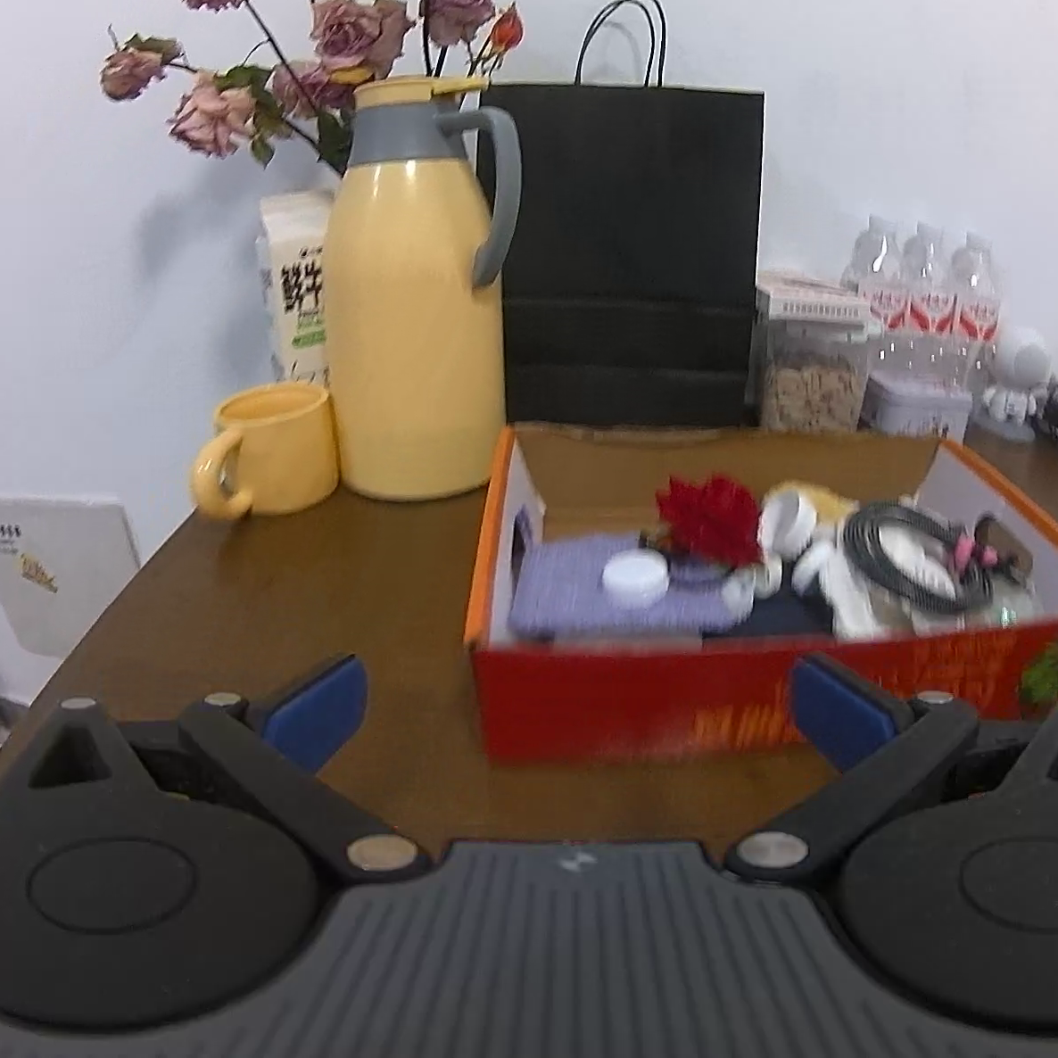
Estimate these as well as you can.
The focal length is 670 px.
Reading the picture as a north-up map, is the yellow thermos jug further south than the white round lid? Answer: no
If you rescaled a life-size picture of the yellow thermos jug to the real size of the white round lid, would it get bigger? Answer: no
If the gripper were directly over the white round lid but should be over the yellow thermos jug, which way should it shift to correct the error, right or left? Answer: left
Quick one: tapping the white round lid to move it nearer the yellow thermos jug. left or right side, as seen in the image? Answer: right
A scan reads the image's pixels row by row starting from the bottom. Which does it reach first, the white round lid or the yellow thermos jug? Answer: the white round lid
